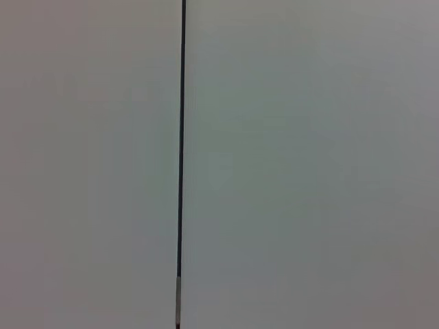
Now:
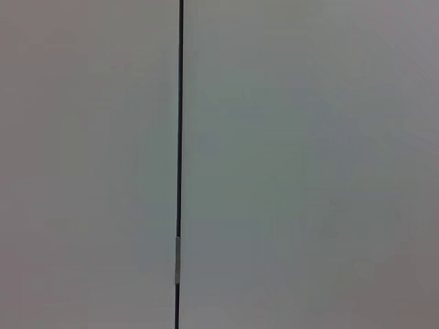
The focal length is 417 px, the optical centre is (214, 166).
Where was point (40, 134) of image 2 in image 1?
[47, 178]
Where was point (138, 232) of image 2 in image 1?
[141, 273]
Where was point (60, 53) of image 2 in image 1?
[69, 101]
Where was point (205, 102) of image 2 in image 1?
[206, 146]
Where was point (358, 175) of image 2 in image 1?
[354, 217]
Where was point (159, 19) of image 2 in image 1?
[163, 70]
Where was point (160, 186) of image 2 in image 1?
[163, 227]
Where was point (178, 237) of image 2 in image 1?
[179, 278]
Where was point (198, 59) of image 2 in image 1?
[199, 107]
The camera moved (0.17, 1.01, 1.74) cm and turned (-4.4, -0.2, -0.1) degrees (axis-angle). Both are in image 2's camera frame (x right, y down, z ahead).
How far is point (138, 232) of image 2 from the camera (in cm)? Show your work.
Match in image 1: (141, 273)
Lens distortion: small
Corrected for the turn = (141, 273) rotated by (4.4, 0.2, 0.1) degrees = (144, 239)
Shift in y = 239 - 232 = 7 px, too small to triangulate
Depth by eye ≈ 41.1 cm
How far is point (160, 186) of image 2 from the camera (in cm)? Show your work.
Match in image 1: (163, 227)
Lens distortion: small
Corrected for the turn = (163, 227) rotated by (4.4, 0.2, 0.1) degrees = (165, 194)
Shift in y = 194 - 186 = 8 px, too small to triangulate
Depth by eye ≈ 41.1 cm
